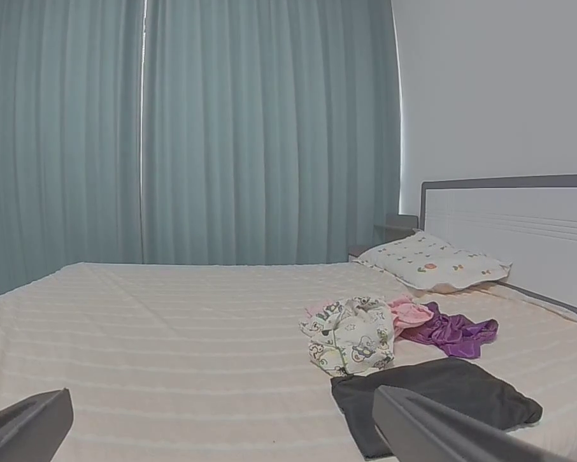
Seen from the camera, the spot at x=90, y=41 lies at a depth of 1.72 m.
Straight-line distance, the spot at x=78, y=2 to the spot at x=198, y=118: 1.22 m.
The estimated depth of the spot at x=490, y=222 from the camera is 1.39 m.
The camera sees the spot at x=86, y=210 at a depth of 1.84 m.
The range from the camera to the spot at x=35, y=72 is 1.66 m.
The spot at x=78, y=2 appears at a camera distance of 1.66 m.
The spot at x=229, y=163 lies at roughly 2.00 m from the camera.
